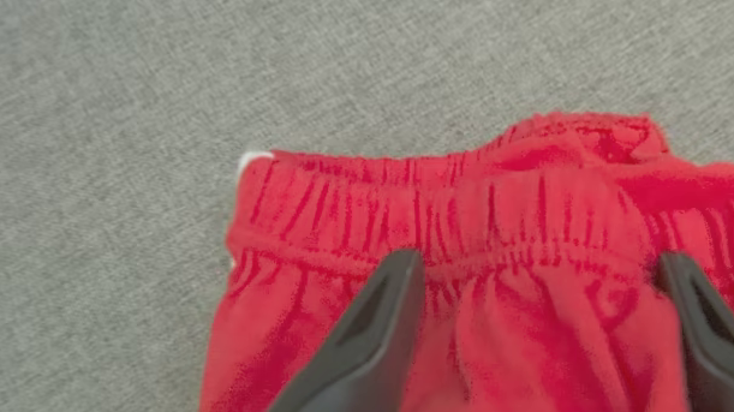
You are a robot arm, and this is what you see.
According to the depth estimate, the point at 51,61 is 17.9 cm from the camera.
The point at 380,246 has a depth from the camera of 12.4 cm.
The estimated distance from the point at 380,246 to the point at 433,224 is 1.2 cm.
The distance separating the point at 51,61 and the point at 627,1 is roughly 16.1 cm.
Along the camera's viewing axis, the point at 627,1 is 16.7 cm out.
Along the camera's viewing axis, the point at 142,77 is 17.4 cm out.
